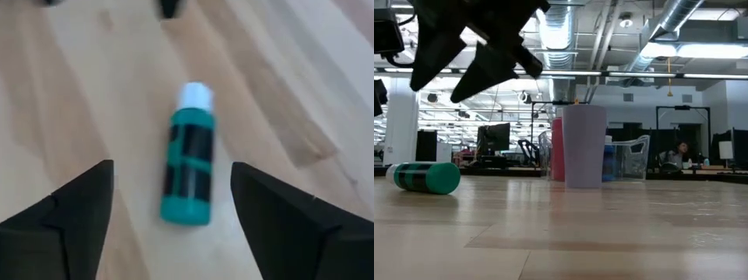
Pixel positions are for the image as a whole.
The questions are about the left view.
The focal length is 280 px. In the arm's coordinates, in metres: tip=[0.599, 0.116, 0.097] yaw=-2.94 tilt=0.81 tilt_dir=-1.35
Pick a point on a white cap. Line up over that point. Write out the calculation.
White cap: pixel (196, 95)
Spot straight below the gripper: (164, 206)
Offset right in the image ≈ 0.025 m
Offset up in the image ≈ 0.079 m
Image right, in the arm's axes = (cos(yaw), sin(yaw)) = (cos(-2.94), sin(-2.94)) = (-0.980, -0.200)
Image up, in the arm's axes = (-sin(yaw), cos(yaw)) = (0.200, -0.980)
Move = offset right * image right + offset up * image up = 0.025 * (-0.980, -0.200) + 0.079 * (0.200, -0.980) = (-0.009, -0.082) m
Target = tip + move = (0.599, 0.116) + (-0.009, -0.082) = (0.590, 0.034) m
Length of the move = sqrt((-0.009)^2 + (-0.082)^2) = 0.082 m
Lined up to begin with (within 0.02 m)? 0.082 >= 0.02, so no
